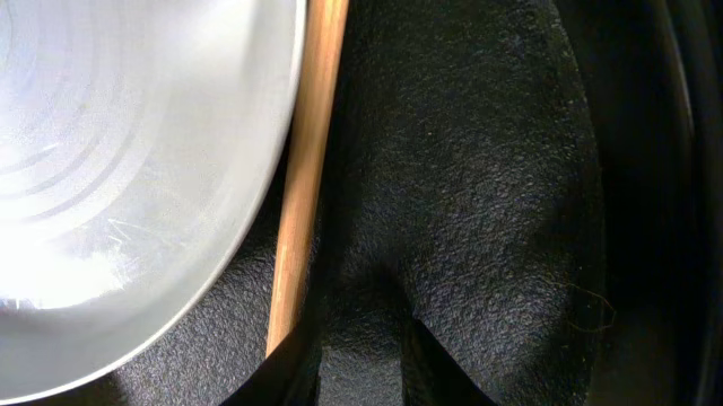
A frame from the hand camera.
the grey-white plate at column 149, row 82 camera depth = 9.3 cm
the wooden chopstick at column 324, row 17 camera depth = 7.8 cm
planar TCP move to the wooden chopstick = Left by 0.7 cm and up by 7.5 cm
hand lateral shift for the grey-white plate = Left by 5.3 cm
